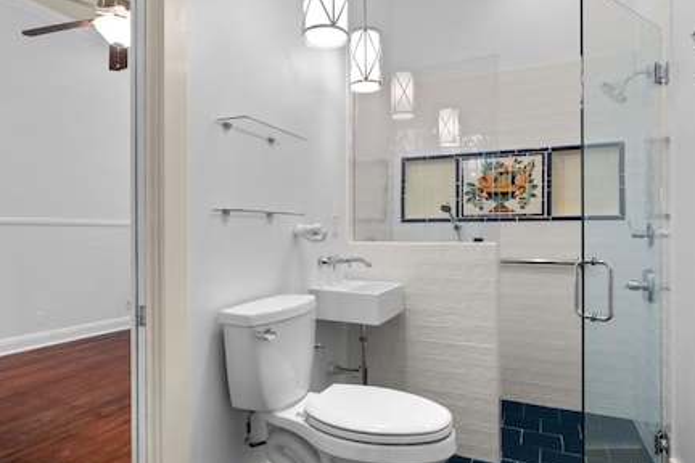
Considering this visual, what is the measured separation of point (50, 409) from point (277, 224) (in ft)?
6.19

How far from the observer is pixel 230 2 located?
166 cm

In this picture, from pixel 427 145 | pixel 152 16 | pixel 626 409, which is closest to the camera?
pixel 152 16

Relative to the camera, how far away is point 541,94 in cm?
289

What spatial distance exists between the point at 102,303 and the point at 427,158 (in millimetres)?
3409

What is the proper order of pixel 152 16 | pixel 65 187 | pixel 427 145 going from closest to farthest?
pixel 152 16 < pixel 427 145 < pixel 65 187

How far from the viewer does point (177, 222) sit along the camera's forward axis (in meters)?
1.38

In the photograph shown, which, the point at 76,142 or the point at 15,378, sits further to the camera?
the point at 76,142

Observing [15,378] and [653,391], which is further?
[15,378]

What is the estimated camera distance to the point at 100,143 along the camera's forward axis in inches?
171

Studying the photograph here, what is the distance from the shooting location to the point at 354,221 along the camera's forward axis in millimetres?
2685

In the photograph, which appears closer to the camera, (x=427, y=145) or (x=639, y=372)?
(x=639, y=372)

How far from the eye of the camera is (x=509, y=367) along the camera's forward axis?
2933 mm

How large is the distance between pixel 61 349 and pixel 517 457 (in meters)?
3.52

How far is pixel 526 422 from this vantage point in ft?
8.74

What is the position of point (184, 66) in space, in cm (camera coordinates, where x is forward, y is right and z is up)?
(141, -50, 50)

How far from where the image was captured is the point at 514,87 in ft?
9.71

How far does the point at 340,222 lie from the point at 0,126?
9.76 ft

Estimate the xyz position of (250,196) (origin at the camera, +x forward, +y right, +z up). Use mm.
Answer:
(1773, -372, 131)

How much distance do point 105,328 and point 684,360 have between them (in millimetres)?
4438

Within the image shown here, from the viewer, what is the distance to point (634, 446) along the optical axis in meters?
1.95

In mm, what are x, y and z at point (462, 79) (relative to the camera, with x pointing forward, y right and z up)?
(2621, 628, 837)

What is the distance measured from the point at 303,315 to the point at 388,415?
0.48m
